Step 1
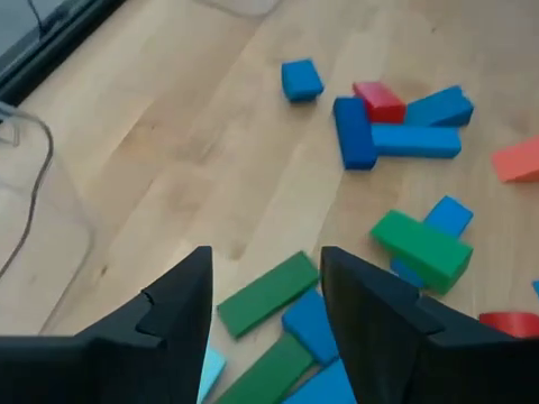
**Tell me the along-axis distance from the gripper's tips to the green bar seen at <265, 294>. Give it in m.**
About 0.115 m.

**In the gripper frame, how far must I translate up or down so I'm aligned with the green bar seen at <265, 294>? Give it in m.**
Approximately 0.085 m down.

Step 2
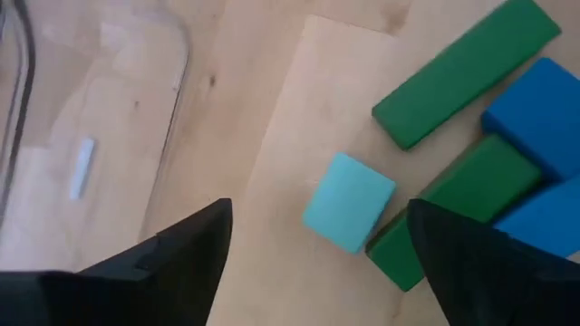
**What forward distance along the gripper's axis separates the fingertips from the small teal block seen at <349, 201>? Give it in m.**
0.020 m in the pointing direction.

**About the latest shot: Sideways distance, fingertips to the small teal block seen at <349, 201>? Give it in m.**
Roughly 0.015 m right for the small teal block seen at <349, 201>.

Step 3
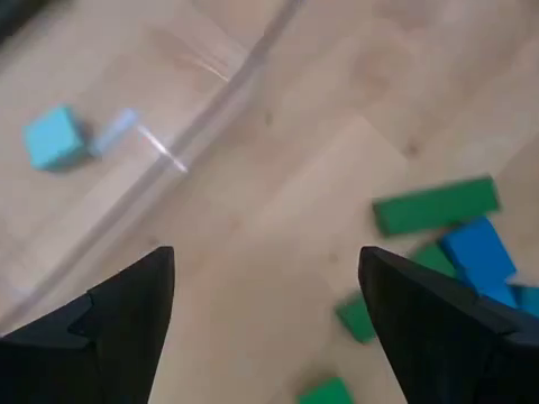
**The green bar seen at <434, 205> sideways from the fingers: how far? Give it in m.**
Around 0.117 m right.

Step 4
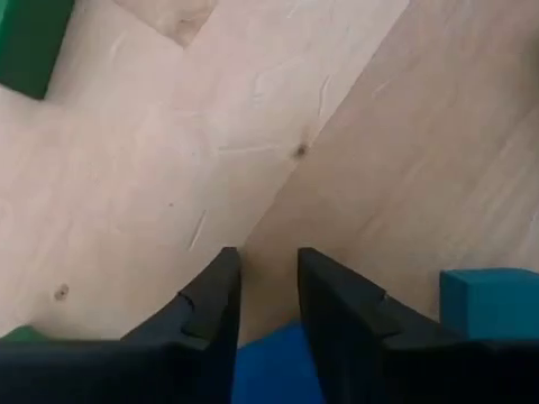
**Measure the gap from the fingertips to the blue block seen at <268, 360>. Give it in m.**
Roughly 0.027 m.

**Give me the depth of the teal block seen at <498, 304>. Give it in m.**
0.095 m or so.

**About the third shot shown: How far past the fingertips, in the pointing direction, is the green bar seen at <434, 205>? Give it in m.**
Around 0.118 m forward.

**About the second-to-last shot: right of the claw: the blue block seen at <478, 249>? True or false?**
true

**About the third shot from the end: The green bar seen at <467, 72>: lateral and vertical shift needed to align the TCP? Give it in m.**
Jog 0.063 m right and 0.051 m up.

